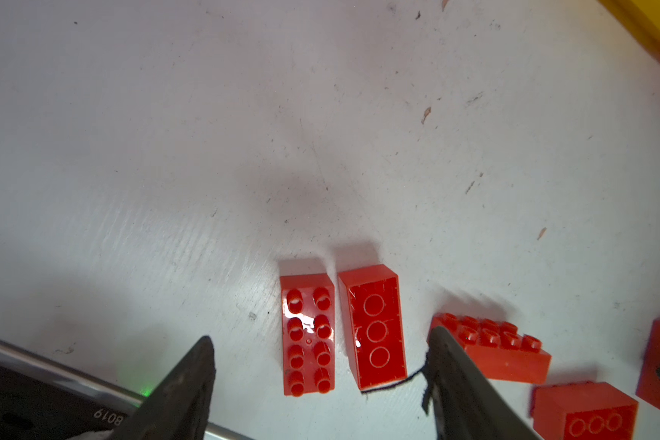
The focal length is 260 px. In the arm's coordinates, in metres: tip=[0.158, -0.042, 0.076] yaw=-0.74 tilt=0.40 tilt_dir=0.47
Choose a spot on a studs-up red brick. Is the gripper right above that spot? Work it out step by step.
Studs-up red brick: pixel (308, 330)
Spot straight below the gripper: (283, 292)
Gap right in the image ≈ 0.015 m
Gap up in the image ≈ -0.023 m
Image right, in the arm's axes = (cos(yaw), sin(yaw)) = (cos(-0.74), sin(-0.74)) = (0.738, -0.674)
Image up, in the arm's axes = (-sin(yaw), cos(yaw)) = (0.674, 0.738)
Move = gap right * image right + gap up * image up = 0.015 * (0.738, -0.674) + (-0.023) * (0.674, 0.738) = (-0.004, -0.027) m
Target = tip + move = (0.158, -0.042) + (-0.004, -0.027) = (0.154, -0.069) m
Length of the move = sqrt((-0.004)^2 + (-0.027)^2) = 0.027 m
Lined up (within 0.02 m)? 0.027 >= 0.02, so no
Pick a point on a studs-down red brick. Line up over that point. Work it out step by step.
Studs-down red brick: pixel (372, 327)
Spot straight below the gripper: (283, 292)
Gap right in the image ≈ 0.053 m
Gap up in the image ≈ -0.023 m
Image right, in the arm's axes = (cos(yaw), sin(yaw)) = (cos(-0.74), sin(-0.74)) = (0.738, -0.674)
Image up, in the arm's axes = (-sin(yaw), cos(yaw)) = (0.674, 0.738)
Move = gap right * image right + gap up * image up = 0.053 * (0.738, -0.674) + (-0.023) * (0.674, 0.738) = (0.024, -0.053) m
Target = tip + move = (0.158, -0.042) + (0.024, -0.053) = (0.182, -0.095) m
Length of the move = sqrt(0.024^2 + (-0.053)^2) = 0.058 m
Already lined up (within 0.02 m)? 0.058 >= 0.02, so no
